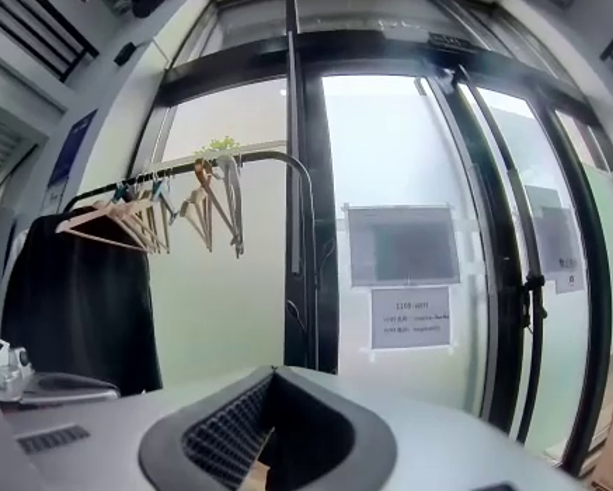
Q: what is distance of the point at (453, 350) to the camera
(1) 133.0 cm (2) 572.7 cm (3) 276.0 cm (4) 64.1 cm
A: (4) 64.1 cm
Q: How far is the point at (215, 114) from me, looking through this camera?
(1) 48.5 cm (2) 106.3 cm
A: (2) 106.3 cm
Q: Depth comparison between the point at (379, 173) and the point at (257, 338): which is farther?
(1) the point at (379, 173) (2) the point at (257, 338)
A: (1) the point at (379, 173)
